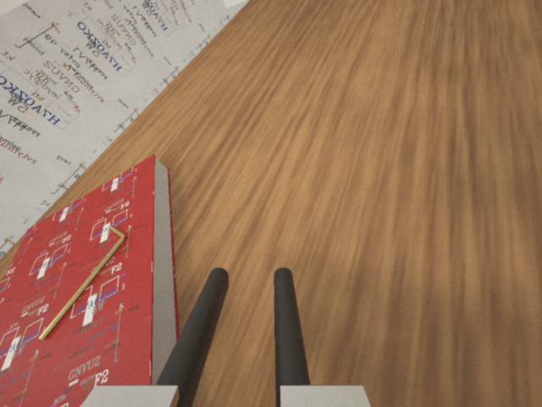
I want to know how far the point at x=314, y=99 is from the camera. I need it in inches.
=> 8.3
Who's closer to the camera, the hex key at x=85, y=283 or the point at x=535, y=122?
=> point at x=535, y=122
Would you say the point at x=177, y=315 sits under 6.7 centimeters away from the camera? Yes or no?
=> no
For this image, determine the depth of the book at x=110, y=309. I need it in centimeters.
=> 13.0
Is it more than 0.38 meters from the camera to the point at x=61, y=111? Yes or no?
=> yes
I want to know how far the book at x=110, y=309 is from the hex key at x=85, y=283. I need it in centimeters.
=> 3.5
